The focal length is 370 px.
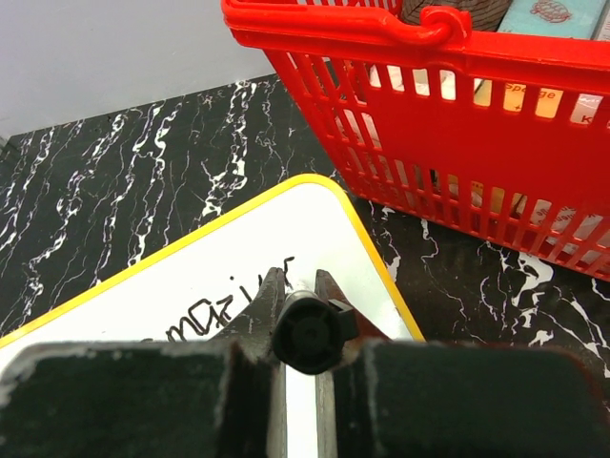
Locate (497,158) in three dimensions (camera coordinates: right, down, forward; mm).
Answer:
(119, -47, 235)

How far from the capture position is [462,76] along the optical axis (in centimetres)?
18.8

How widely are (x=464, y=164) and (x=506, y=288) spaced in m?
0.140

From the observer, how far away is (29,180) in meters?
0.634

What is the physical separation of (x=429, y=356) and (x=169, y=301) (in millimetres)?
224

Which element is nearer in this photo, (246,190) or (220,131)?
(246,190)

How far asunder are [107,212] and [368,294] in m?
0.455

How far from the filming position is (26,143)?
27.39 inches

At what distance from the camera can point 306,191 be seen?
226mm

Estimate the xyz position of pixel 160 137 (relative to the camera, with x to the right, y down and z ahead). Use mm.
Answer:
(-232, -149, 582)

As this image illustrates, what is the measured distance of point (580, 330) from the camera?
29.9 centimetres

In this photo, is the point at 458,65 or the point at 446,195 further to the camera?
the point at 446,195

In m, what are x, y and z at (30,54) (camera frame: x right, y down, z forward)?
(-0.427, -0.273, 0.567)

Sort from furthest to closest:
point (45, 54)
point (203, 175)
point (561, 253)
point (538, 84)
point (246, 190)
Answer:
point (45, 54)
point (203, 175)
point (246, 190)
point (561, 253)
point (538, 84)

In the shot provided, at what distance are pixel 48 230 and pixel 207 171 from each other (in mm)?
267

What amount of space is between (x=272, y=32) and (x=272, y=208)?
4.06 inches

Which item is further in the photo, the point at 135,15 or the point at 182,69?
the point at 182,69

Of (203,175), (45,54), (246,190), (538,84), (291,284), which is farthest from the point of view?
(45,54)

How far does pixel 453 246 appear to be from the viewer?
0.363m

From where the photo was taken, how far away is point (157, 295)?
0.234 metres

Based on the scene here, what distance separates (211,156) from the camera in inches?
20.75

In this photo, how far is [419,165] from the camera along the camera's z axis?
0.942ft

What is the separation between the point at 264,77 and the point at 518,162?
45.0cm
